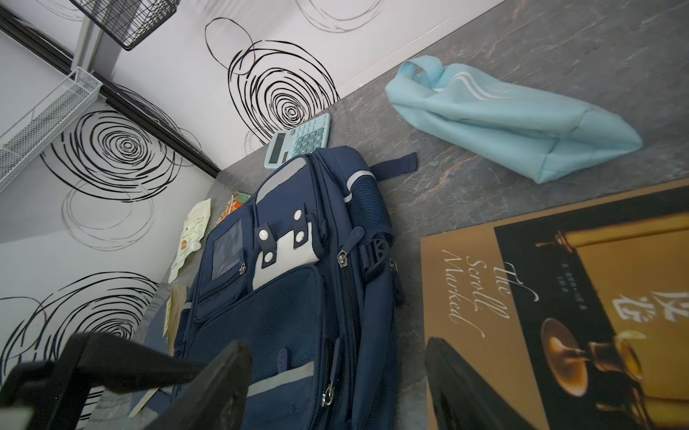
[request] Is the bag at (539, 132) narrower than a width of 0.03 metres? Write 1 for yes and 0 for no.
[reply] 0
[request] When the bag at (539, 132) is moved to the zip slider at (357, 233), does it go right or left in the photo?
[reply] left
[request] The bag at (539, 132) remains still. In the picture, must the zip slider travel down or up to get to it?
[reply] up
